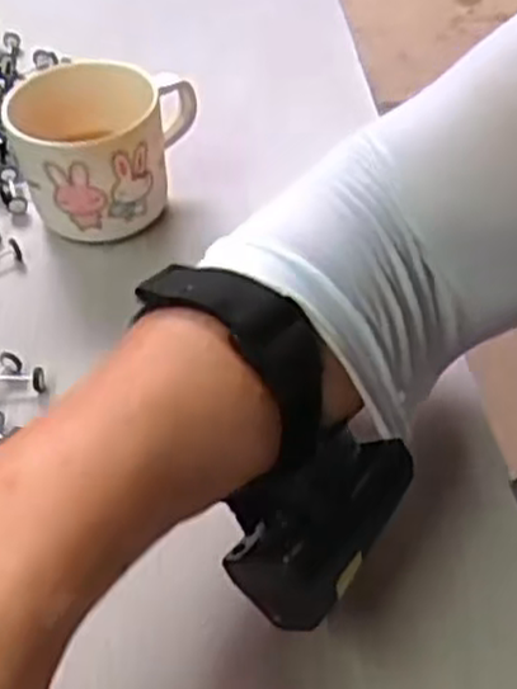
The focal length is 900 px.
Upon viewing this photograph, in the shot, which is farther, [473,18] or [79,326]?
[473,18]

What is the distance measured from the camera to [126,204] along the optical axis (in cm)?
44.3

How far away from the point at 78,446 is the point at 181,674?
0.357 feet

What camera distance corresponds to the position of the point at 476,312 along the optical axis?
1.050ft

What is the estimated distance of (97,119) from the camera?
478 mm

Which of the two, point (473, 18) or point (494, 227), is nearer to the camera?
point (494, 227)

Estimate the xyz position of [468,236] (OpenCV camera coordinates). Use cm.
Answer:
(6.9, -3.5, 29.4)

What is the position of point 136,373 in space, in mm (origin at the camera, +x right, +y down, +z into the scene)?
(-34, 8, 252)

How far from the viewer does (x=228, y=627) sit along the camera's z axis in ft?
1.006

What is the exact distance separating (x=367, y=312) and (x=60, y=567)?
13.1 centimetres

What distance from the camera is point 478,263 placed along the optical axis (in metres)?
0.301

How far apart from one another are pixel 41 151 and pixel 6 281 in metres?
0.073

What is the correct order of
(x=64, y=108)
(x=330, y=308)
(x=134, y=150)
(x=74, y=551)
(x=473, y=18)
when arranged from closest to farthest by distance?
(x=74, y=551)
(x=330, y=308)
(x=134, y=150)
(x=64, y=108)
(x=473, y=18)

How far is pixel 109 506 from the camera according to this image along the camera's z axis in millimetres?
227

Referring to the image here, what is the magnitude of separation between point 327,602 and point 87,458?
9.6 cm

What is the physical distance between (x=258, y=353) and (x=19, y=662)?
106 mm

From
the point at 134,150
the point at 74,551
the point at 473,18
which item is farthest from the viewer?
the point at 473,18

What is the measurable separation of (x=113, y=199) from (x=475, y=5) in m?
2.076

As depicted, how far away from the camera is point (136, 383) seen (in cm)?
24.9

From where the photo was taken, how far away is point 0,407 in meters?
0.393

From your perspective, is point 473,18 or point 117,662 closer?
point 117,662

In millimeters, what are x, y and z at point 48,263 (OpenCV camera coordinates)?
(-106, -41, 460)

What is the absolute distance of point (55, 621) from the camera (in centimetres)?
21.2
